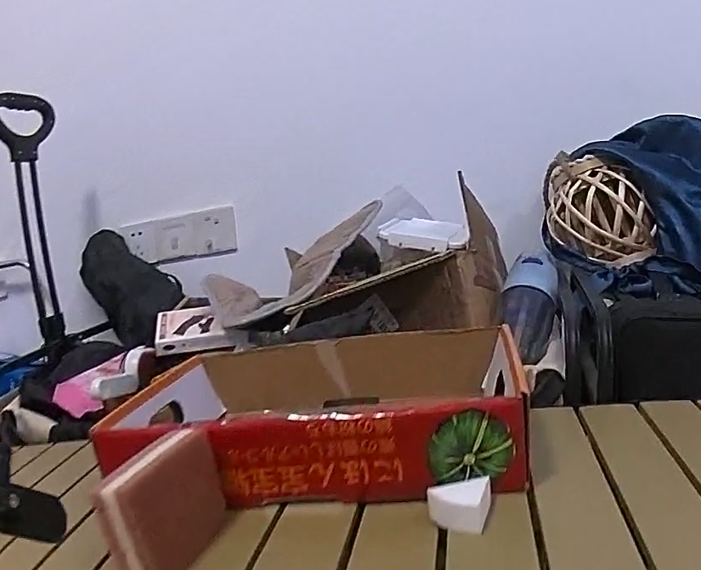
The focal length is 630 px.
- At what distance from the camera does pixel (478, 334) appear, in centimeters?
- The camera is 61.3 cm from pixel (478, 334).
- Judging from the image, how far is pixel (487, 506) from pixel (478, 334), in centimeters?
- Around 25.7 cm, point to point.
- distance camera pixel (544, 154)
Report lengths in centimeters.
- I'd estimate 109.2 cm.
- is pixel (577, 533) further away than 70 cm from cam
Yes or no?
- No.
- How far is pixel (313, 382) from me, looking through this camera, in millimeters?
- Depth: 648 mm.
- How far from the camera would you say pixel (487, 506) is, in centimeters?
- It's about 37.6 cm away.
